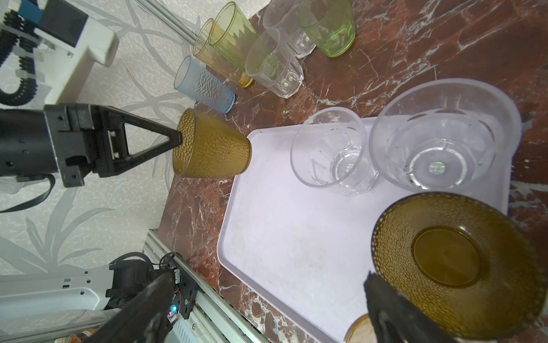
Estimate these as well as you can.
Swiping the adjacent light green tumbler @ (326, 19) away from the gripper: right or left, from the camera's view? Return JSON. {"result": "right"}
Suppose the picture is rotated 180 degrees. Which side of the gripper would the adjacent light green tumbler then be on, left or right? Return JSON. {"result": "left"}
